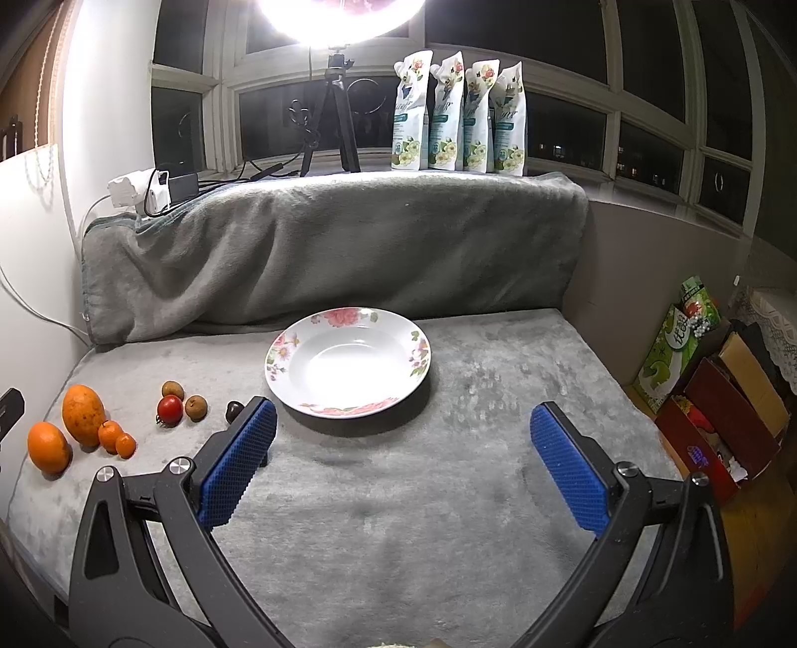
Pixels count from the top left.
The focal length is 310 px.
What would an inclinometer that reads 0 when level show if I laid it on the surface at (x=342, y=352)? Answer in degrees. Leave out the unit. 8
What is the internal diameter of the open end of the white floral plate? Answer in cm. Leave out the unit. 16
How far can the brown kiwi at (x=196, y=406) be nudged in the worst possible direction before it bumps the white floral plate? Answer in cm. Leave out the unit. 8
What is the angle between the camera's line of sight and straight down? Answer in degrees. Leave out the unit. 56
